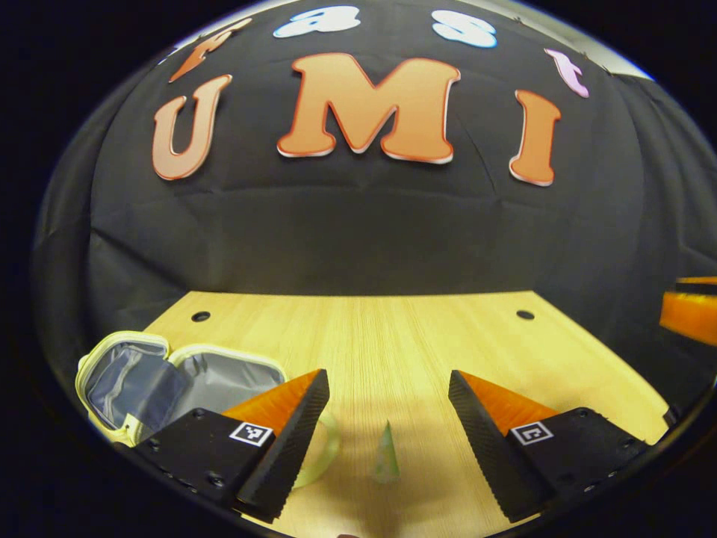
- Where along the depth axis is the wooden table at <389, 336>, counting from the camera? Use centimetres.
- Close to 50.0 cm.
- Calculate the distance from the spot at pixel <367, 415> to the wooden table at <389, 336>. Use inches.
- About 8.9 in apart.
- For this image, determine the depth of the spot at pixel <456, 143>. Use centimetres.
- It's roughly 43.5 cm from the lens.
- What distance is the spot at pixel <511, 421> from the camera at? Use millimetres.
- About 67 mm.
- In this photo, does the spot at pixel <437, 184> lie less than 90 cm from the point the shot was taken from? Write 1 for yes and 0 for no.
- 1
